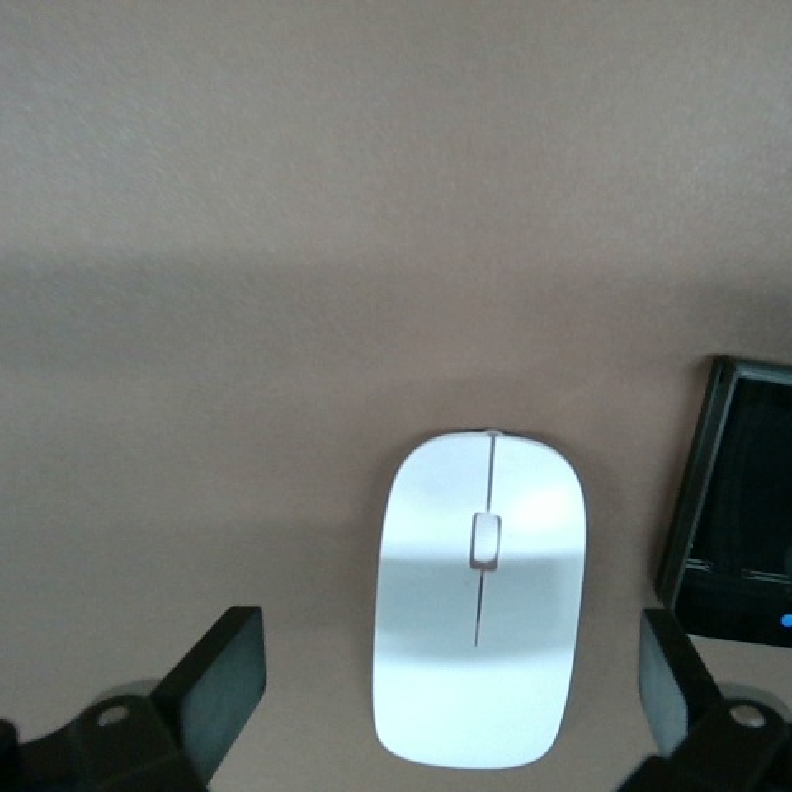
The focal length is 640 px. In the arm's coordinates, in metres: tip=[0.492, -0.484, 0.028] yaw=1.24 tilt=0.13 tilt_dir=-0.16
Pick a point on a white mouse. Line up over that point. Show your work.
White mouse: pixel (482, 619)
Where the gripper would land: (453, 613)
Gap right in the picture ≈ 0.008 m
Gap up in the picture ≈ -0.002 m
Picture right, in the arm's axes = (cos(yaw), sin(yaw)) = (cos(1.24), sin(1.24)) = (0.325, 0.946)
Picture up, in the arm's axes = (-sin(yaw), cos(yaw)) = (-0.946, 0.325)
Move = gap right * picture right + gap up * picture up = 0.008 * (0.325, 0.946) + (-0.002) * (-0.946, 0.325) = (0.004, 0.007) m
Goal = tip + move = (0.492, -0.484) + (0.004, 0.007) = (0.496, -0.477) m
Length of the move = sqrt(0.004^2 + 0.007^2) = 0.008 m
Lined up before the move (within 0.02 m)? 0.008 < 0.02, so yes
